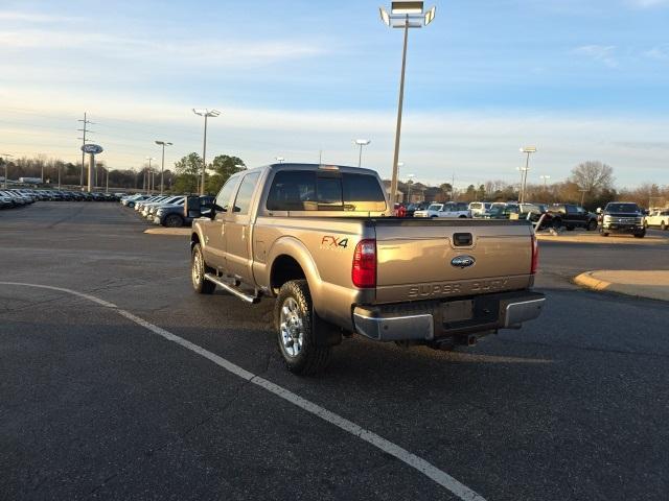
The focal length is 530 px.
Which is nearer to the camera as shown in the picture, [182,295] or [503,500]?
[503,500]

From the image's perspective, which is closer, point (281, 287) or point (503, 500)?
point (503, 500)

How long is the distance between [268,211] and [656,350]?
4805 millimetres

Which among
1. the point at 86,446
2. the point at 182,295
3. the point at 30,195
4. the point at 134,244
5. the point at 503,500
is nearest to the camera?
the point at 503,500

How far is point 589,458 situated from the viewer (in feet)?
11.4

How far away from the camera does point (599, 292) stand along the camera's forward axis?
404 inches

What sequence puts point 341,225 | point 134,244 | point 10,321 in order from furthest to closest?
1. point 134,244
2. point 10,321
3. point 341,225

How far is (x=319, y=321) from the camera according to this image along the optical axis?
15.4ft

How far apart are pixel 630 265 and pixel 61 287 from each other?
49.7 feet

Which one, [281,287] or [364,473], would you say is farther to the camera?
[281,287]

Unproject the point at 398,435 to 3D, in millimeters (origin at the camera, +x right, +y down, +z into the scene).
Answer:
(457, 1320, 3736)

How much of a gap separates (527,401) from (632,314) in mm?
4711

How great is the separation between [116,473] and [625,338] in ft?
19.7

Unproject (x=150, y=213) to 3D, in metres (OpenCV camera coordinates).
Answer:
(-12.51, -2.52, 35.62)

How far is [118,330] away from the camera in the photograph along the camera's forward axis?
6.36 meters

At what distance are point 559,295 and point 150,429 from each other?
8.05 metres

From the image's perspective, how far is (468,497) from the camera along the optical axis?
2.97 m

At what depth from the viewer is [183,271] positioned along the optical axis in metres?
11.6

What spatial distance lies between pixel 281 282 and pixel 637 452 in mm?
3594

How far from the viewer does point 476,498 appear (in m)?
2.96

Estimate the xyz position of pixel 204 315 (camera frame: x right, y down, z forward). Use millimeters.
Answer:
(-1798, 903, 7258)

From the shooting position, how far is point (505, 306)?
4.64 meters

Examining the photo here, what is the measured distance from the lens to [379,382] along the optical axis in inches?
189
